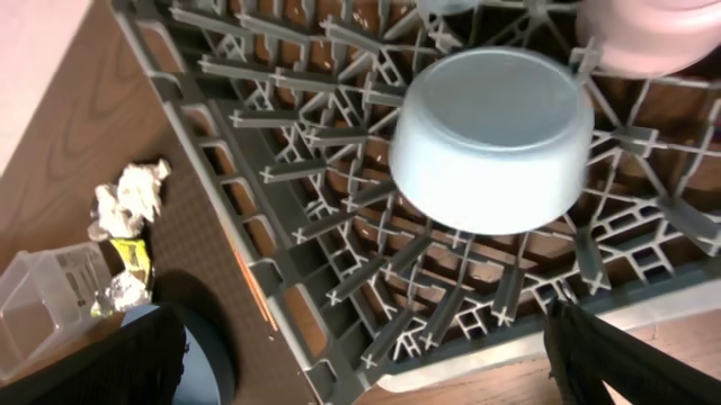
the light blue cup sideways correction: Right by 6.7 centimetres
wrist image vertical delta from the gripper's centerline to the light blue cup: Up by 2.2 centimetres
the light blue cup ahead of fingertips along the gripper's axis: 10.5 centimetres
